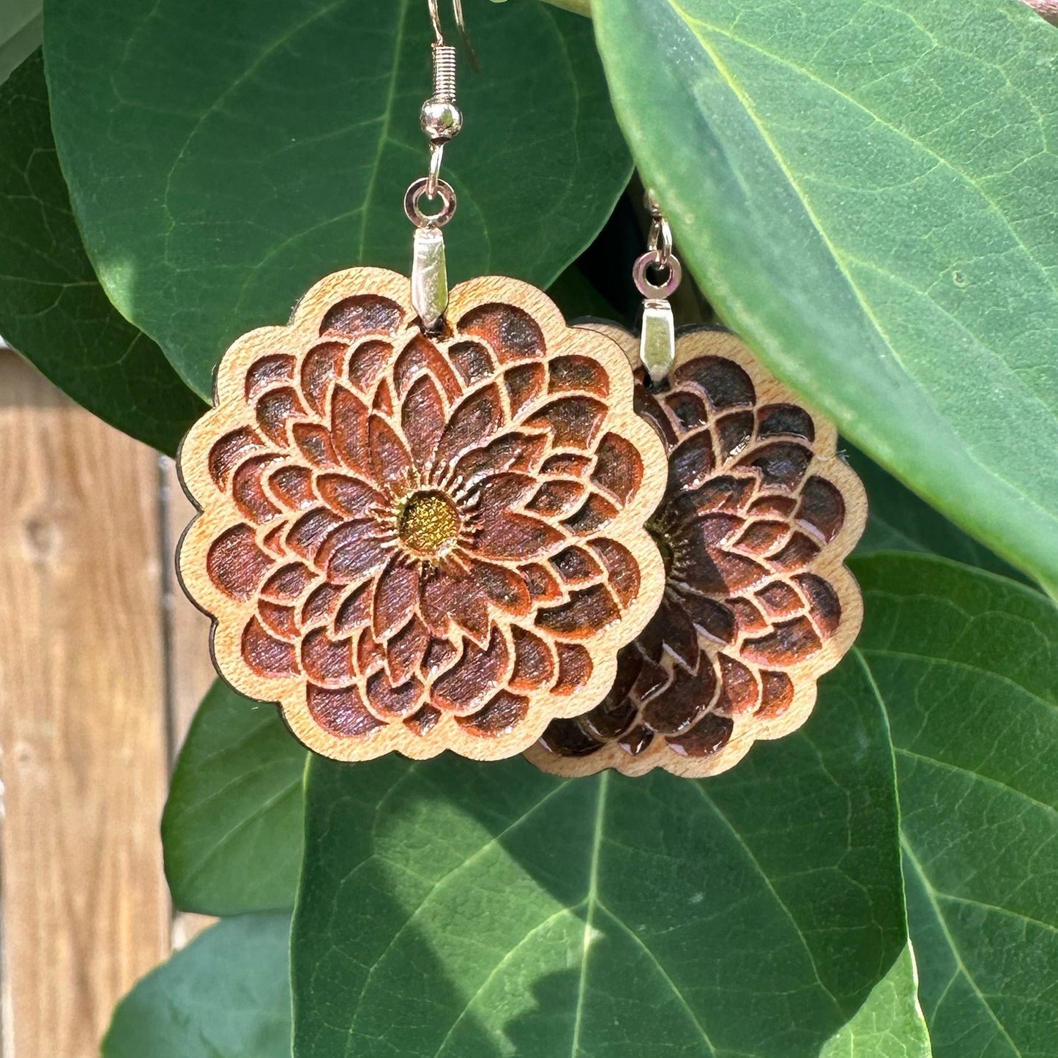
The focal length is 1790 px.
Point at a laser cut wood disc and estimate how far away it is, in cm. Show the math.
Location: (425, 518)
Opposite edges: (403, 277), (425, 755)
Size in the image = √((425 − 403)² + (755 − 277)²) = 479 px
Physical size ≈ 3.5 cm
Distance = focal length × physical size / size in the image = 1790 × 3.5 / 479 = 13.1 cm
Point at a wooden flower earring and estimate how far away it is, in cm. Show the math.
Location: (722, 556)
Opposite edges: (654, 201), (705, 772)
Size in the image = √((705 − 654)² + (772 − 201)²) = 573 px
Physical size ≈ 4.4 cm
Distance = focal length × physical size / size in the image = 1790 × 4.4 / 573 = 13.7 cm
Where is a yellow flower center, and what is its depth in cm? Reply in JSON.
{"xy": [428, 523], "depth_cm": 13.2}
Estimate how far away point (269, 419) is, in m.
0.13
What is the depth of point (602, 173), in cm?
14.0
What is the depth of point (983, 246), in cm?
11.2
